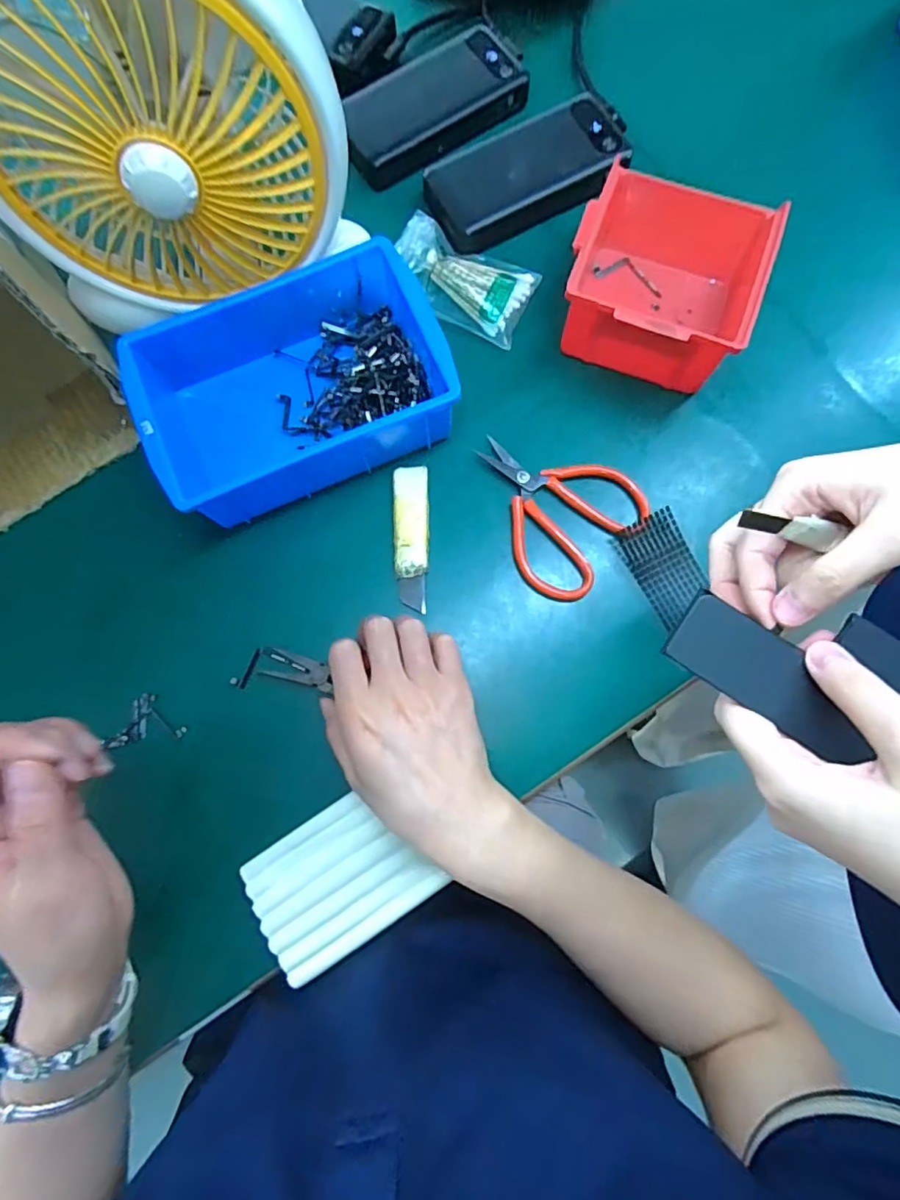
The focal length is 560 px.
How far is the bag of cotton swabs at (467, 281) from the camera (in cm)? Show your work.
Edges: (394, 245), (522, 315)
Real span across the line of sight ~ 11.0 cm
Span in pixels = sqrt((522 - 394)**2 + (315 - 245)**2) = 146 px
Distance from the camera = focal length * real span / span in pixels = 560 * 11.0 / 146 = 42.2 cm
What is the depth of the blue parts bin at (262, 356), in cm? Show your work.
Edges: (142, 448), (443, 331)
Real span across the line of sight ~ 22.3 cm
Span in pixels = sqrt((443 - 142)**2 + (448 - 331)**2) = 323 px
Distance from the camera = focal length * real span / span in pixels = 560 * 22.3 / 323 = 38.7 cm
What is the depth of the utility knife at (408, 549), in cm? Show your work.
Edges: (411, 466), (411, 610)
Real span across the line of sight ~ 10.2 cm
Span in pixels = 610 - 466 = 144 px
Distance from the camera = focal length * real span / span in pixels = 560 * 10.2 / 144 = 39.7 cm
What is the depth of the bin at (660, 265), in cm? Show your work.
Edges: (692, 188), (639, 380)
Real span across the line of sight ~ 14.1 cm
Span in pixels = sqrt((692 - 639)**2 + (380 - 188)**2) = 199 px
Distance from the camera = focal length * real span / span in pixels = 560 * 14.1 / 199 = 39.7 cm
